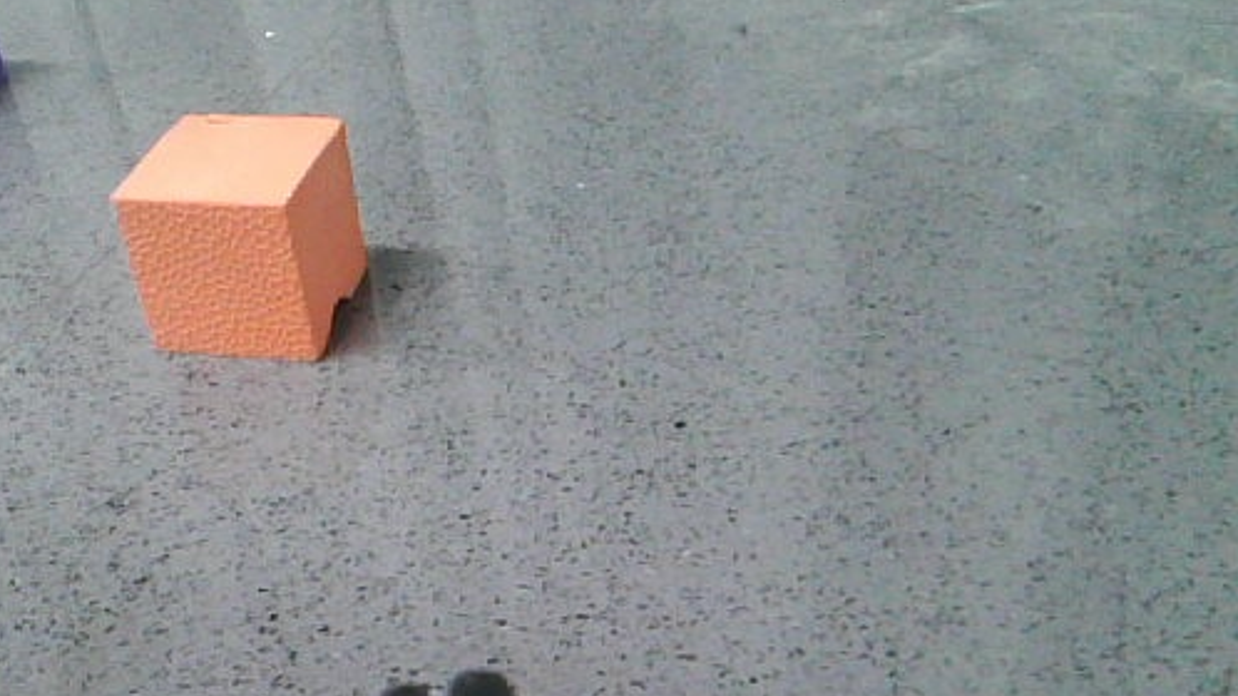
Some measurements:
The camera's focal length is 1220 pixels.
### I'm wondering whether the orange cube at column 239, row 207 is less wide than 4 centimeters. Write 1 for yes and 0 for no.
0

